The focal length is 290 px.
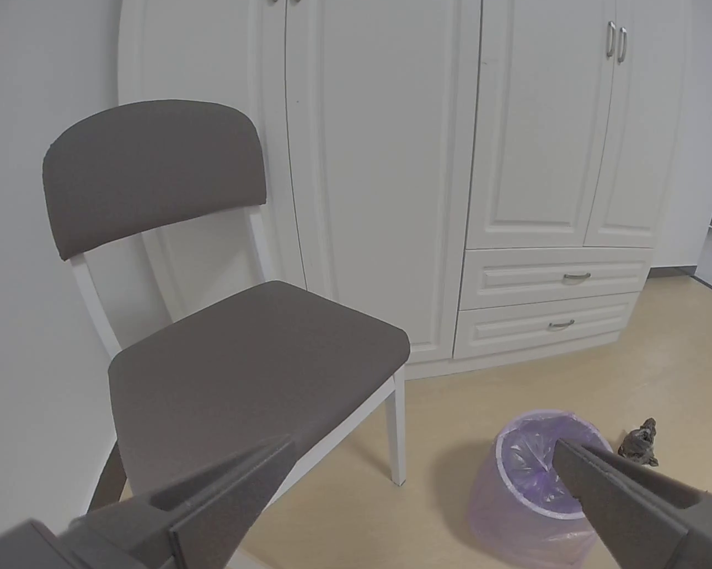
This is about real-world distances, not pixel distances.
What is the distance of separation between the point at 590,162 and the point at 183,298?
3.702 feet

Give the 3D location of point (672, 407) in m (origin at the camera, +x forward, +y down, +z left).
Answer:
(0.529, 0.415, -1.039)

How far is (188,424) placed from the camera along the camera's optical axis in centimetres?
28.4

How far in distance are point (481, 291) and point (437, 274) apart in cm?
14.5

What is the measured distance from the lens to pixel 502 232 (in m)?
0.66

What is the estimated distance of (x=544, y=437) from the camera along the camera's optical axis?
440 millimetres

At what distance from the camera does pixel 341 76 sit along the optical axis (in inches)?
20.08

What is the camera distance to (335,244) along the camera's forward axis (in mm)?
671

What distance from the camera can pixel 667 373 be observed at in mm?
658

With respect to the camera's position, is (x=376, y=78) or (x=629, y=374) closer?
(x=376, y=78)

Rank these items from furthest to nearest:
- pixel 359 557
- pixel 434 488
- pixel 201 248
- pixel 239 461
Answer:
pixel 201 248 → pixel 434 488 → pixel 359 557 → pixel 239 461

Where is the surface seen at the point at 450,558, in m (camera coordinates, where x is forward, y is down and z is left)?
(0.400, 0.551, -0.158)

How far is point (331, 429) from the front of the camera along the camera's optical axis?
11.52 inches

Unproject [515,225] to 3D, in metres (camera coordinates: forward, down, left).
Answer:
(0.652, -0.158, -0.401)

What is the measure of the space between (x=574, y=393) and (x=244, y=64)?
4.101 feet

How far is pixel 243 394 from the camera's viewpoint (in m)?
0.32

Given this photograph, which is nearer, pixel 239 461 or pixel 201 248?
pixel 239 461

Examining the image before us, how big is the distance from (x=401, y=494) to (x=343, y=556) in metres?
0.19

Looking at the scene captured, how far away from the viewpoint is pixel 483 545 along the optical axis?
386 mm

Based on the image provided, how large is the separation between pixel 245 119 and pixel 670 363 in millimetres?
1633

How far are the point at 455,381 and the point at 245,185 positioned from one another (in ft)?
2.61

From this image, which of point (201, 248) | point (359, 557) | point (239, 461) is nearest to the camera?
point (239, 461)

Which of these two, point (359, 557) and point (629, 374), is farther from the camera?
point (629, 374)
